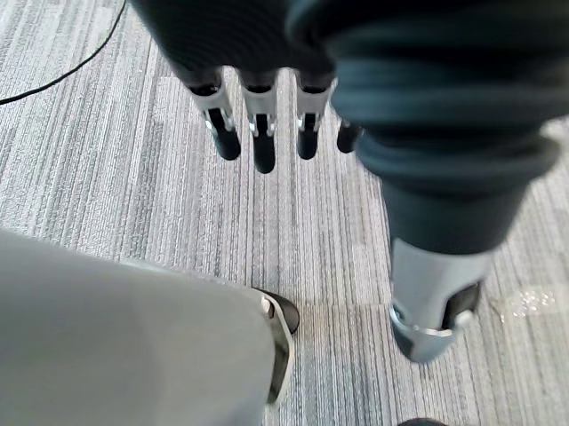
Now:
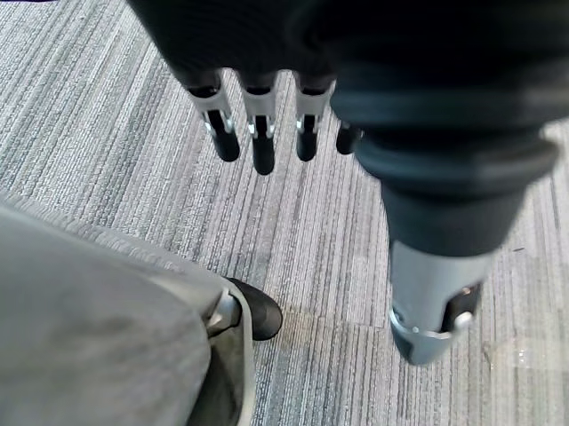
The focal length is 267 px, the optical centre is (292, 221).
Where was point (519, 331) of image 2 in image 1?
[523, 281]
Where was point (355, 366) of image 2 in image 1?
[373, 342]
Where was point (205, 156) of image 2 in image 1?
[207, 189]
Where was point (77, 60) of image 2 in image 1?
[85, 135]
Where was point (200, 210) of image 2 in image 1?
[212, 236]
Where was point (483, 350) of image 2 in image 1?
[490, 305]
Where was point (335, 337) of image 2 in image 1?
[350, 320]
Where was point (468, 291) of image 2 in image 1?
on the gripper
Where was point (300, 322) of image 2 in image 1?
[317, 313]
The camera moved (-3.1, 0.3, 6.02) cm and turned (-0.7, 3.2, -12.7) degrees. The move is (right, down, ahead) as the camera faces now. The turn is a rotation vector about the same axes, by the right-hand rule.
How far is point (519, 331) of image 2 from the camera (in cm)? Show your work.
In image 1: (523, 281)
Lens distortion: small
With the camera's turn undone = (523, 281) rotated by (0.7, -3.2, 12.7) degrees = (480, 320)
Disparity in x = 480 - 519 = -39 px
Pixels from centre = 480 - 292 = 188 px
Depth = (focal length * move right - pixels from centre * move ahead) / disparity = (267 * (-3.1) - 188 * 6.02) / (-39) = (-827.7 - 1131.76) / (-39) = -1959.46 / (-39) = 50.2 cm
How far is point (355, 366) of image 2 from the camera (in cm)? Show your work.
In image 1: (373, 342)
Lens distortion: small
With the camera's turn undone = (373, 342) rotated by (0.7, -3.2, 12.7) degrees = (329, 350)
Disparity in x = 329 - 355 = -26 px
Pixels from centre = 329 - 292 = 37 px
Depth = (focal length * move right - pixels from centre * move ahead) / disparity = (267 * (-3.1) - 37 * 6.02) / (-26) = (-827.7 - 222.74) / (-26) = -1050.44 / (-26) = 40.4 cm
